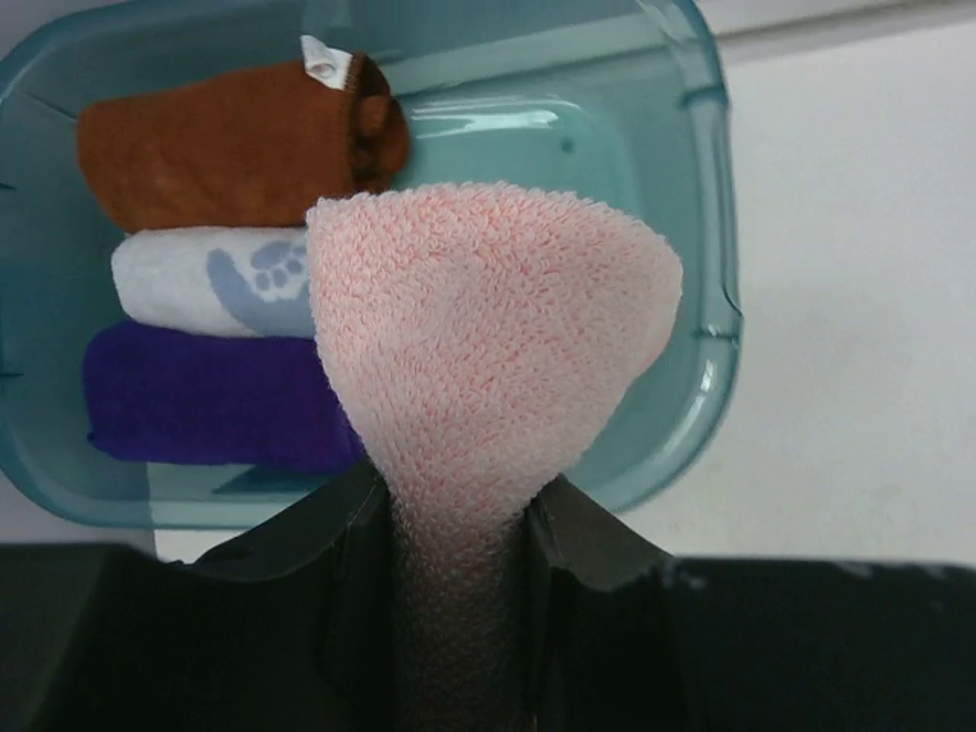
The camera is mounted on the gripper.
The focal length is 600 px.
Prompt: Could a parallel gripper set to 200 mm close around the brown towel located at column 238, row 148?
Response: yes

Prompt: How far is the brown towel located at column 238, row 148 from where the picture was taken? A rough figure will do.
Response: approx. 288 mm

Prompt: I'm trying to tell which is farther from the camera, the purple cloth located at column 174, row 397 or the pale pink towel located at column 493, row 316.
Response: the purple cloth

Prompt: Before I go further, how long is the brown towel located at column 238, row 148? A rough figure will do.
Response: approx. 166 mm

